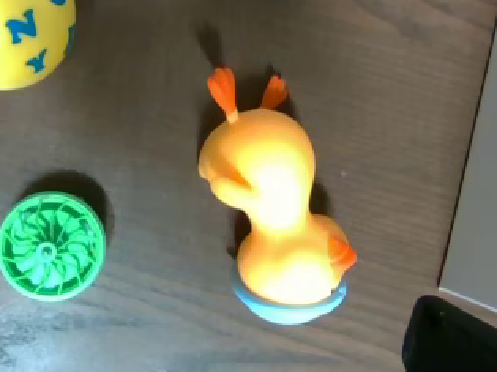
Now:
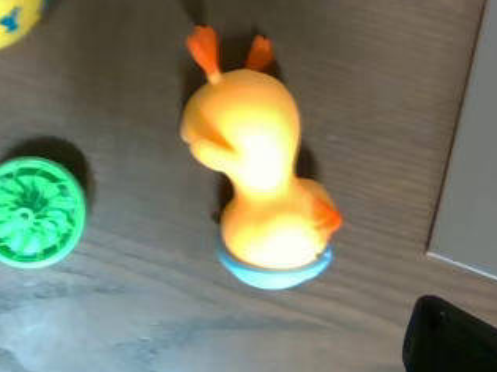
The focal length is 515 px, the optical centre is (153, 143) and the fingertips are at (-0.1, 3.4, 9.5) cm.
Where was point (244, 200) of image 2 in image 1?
[261, 237]
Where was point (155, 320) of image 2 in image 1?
[171, 353]
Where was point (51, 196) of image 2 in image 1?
[72, 230]
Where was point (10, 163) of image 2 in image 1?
[33, 197]
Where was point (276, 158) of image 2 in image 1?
[293, 196]
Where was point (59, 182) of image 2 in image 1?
[80, 216]
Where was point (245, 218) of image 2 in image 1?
[262, 254]
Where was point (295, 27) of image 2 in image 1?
[309, 67]
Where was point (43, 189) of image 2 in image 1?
[65, 224]
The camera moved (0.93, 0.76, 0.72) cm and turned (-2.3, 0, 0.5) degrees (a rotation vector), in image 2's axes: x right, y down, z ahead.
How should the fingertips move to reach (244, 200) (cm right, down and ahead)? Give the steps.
Match in image 1: (261, 237)
Lens distortion: small
Corrected for the turn = (261, 237) rotated by (2.3, 0, -0.5) degrees = (261, 215)
Parallax in x = 261 - 244 = 17 px
Pixels from centre = 261 - 153 = 108 px
Depth = (focal length × move right - pixels from centre × move ahead) / parallax = (515 × 0.93 - 108 × 0.72) / 17 = (478.95 - 77.76) / 17 = 401.19 / 17 = 23.6 cm
Right of the camera = (x - centre x) × depth / focal length = (244 - 153) × 23.6 / 515 = 4.2 cm
Down from the camera = (y - centre y) × depth / focal length = (200 - 143) × 23.6 / 515 = 2.6 cm
Offset = (right, down, depth) - fingertips = (4.2, 2.6, 23.6) - (-0.1, 3.4, 9.5) = (4.3, -0.8, 14.1) cm
Would the fingertips close on that exact spot? no
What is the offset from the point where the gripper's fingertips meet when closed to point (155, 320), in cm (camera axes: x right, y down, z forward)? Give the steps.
Match in image 1: (171, 353)
Lens distortion: small
Corrected for the turn = (171, 353) rotated by (2.3, 0, -0.5) degrees = (172, 329)
Parallax in x = 172 - 155 = 17 px
Pixels from centre = 172 - 153 = 19 px
Depth = (focal length × move right - pixels from centre × move ahead) / parallax = (515 × 0.93 - 19 × 0.72) / 17 = (478.95 - 13.68) / 17 = 465.27 / 17 = 27.4 cm
Right of the camera = (x - centre x) × depth / focal length = (155 - 153) × 27.4 / 515 = 0.1 cm
Down from the camera = (y - centre y) × depth / focal length = (320 - 143) × 27.4 / 515 = 9.4 cm
Offset = (right, down, depth) - fingertips = (0.1, 9.4, 27.4) - (-0.1, 3.4, 9.5) = (0.2, 6.0, 17.9) cm
Would the fingertips close on that exact spot? no
